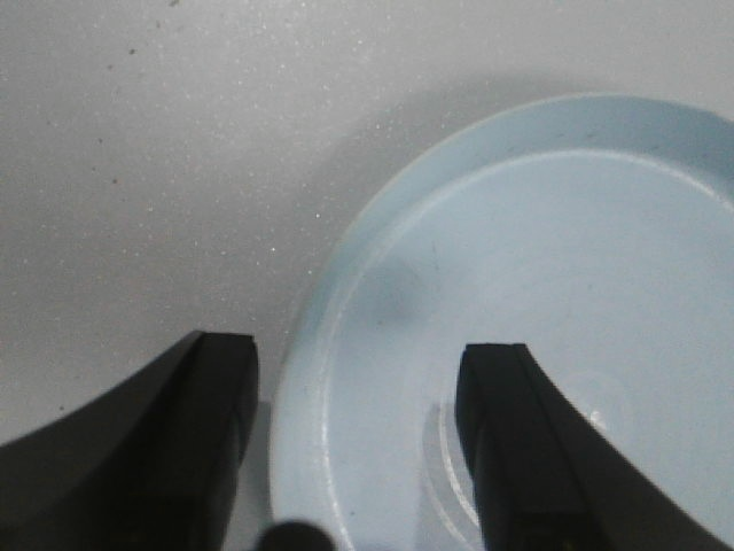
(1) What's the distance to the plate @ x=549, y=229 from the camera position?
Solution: 16.9 cm.
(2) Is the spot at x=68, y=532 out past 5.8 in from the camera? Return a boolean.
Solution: False
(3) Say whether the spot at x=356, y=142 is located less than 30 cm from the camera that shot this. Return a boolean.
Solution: True
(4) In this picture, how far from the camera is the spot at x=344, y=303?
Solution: 16.1 cm.
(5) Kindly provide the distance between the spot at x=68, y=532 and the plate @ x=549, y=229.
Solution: 14.3 cm.
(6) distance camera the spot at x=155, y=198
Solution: 15.5 cm.
